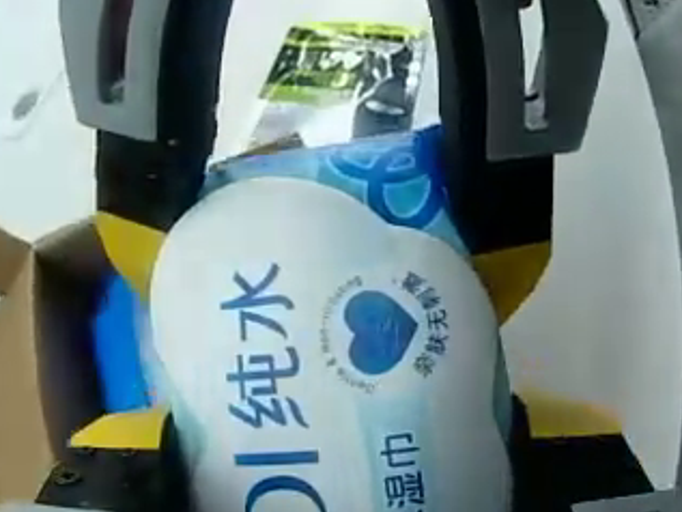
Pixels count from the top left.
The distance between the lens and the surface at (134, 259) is 10.8 centimeters.
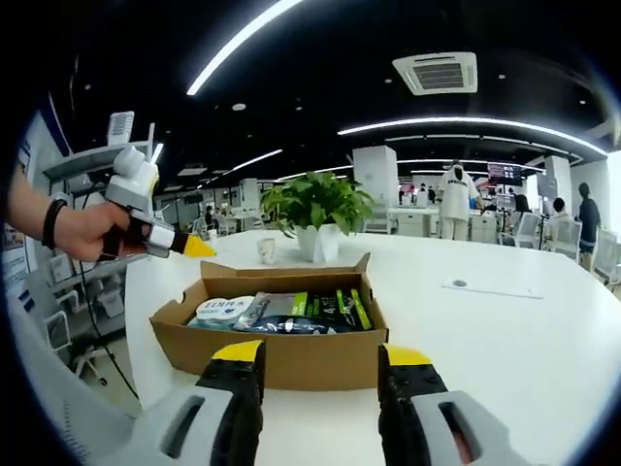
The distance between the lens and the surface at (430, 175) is 532.2 centimeters.
